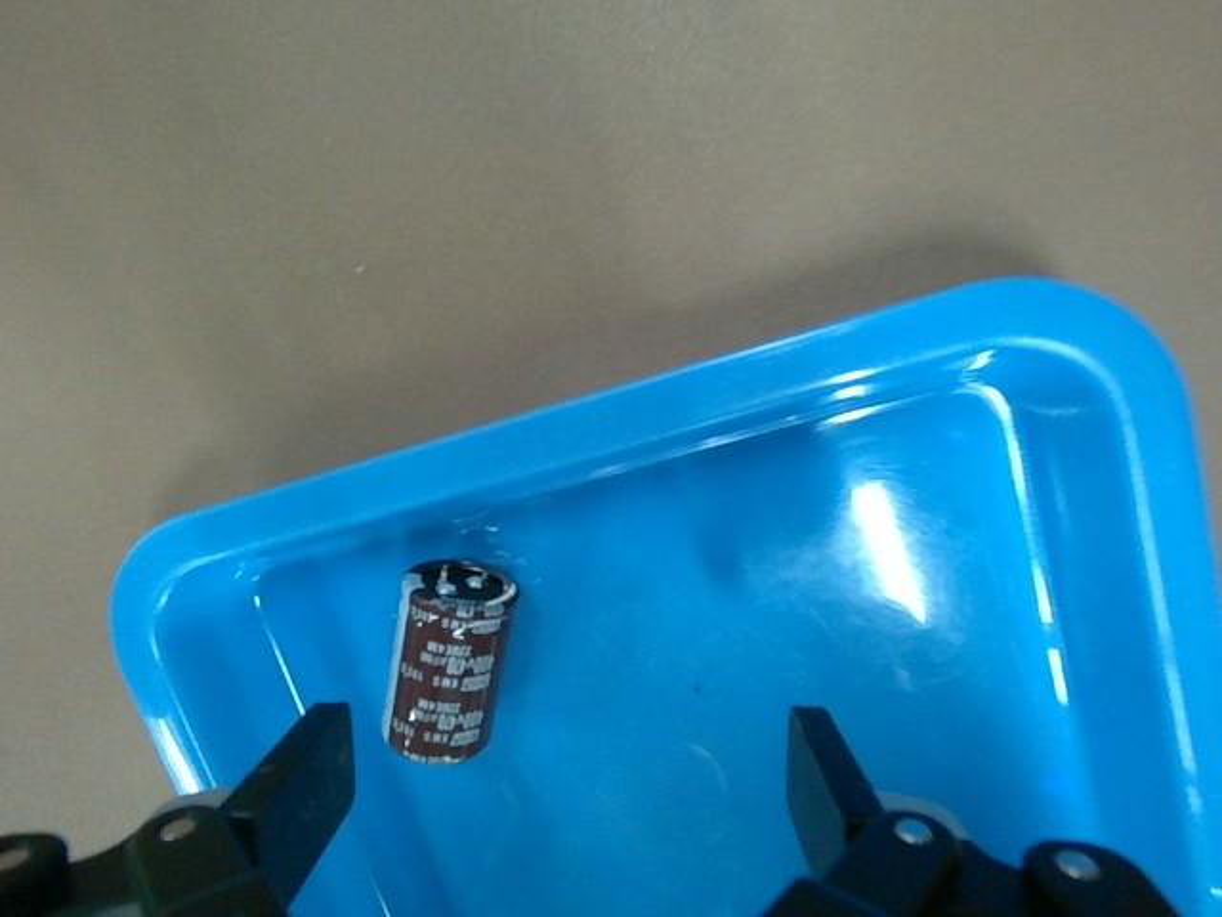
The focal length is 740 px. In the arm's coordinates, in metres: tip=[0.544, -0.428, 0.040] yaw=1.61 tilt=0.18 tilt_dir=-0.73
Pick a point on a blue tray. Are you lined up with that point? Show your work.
Blue tray: at (919, 516)
Spot straight below the gripper: (599, 656)
Error right in the image ≈ 0.083 m
Error up in the image ≈ 0.043 m
Image right, in the arm's axes = (cos(yaw), sin(yaw)) = (cos(1.61), sin(1.61)) = (-0.039, 0.999)
Image up, in the arm's axes = (-sin(yaw), cos(yaw)) = (-0.999, -0.039)
Move = error right × image right + error up × image up = 0.083 × (-0.039, 0.999) + 0.043 × (-0.999, -0.039) = (-0.046, 0.081) m
Target = tip + move = (0.544, -0.428) + (-0.046, 0.081) = (0.498, -0.347) m
Length of the move = √((-0.046)² + 0.081²) = 0.093 m
Lined up (within 0.02 m)? 0.093 ≥ 0.02, so no
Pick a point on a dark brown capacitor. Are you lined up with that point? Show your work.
Dark brown capacitor: at (455, 606)
Spot straight below the gripper: (599, 656)
Error right in the image ≈ -0.031 m
Error up in the image ≈ 0.025 m
Image right, in the arm's axes = (cos(yaw), sin(yaw)) = (cos(1.61), sin(1.61)) = (-0.039, 0.999)
Image up, in the arm's axes = (-sin(yaw), cos(yaw)) = (-0.999, -0.039)
Move = error right × image right + error up × image up = -0.031 × (-0.039, 0.999) + 0.025 × (-0.999, -0.039) = (-0.024, -0.032) m
Target = tip + move = (0.544, -0.428) + (-0.024, -0.032) = (0.520, -0.460) m
Length of the move = √((-0.024)² + (-0.032)²) = 0.040 m
Lined up (within 0.02 m)? 0.040 ≥ 0.02, so no
